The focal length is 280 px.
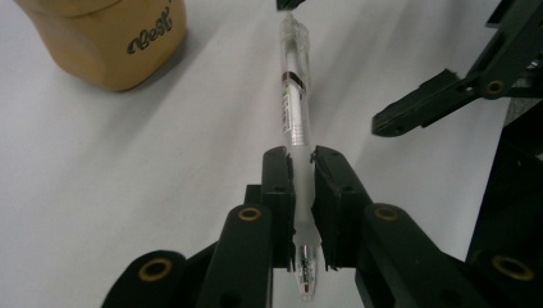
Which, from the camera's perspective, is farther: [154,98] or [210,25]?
[210,25]

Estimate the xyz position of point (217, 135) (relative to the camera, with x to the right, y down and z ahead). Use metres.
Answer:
(-0.035, -0.012, 0.177)

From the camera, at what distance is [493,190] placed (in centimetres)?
26.8

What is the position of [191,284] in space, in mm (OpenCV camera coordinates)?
(-18, 29, 62)

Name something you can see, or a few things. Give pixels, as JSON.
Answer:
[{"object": "clear plastic pen", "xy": [295, 96]}]

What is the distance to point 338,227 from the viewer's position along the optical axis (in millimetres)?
75

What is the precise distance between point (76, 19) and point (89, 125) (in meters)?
0.068

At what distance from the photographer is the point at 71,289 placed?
0.474 feet

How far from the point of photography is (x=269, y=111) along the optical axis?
0.185 m

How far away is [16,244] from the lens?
0.148m

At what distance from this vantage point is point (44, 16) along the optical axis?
12.5 centimetres

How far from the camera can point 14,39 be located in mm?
184

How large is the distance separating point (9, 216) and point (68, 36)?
0.340ft

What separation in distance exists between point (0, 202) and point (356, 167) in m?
0.207

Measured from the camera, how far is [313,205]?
0.091 metres

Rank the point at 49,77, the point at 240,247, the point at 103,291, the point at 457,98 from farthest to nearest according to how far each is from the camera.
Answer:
the point at 49,77, the point at 103,291, the point at 457,98, the point at 240,247

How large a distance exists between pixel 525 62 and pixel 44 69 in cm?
25.5
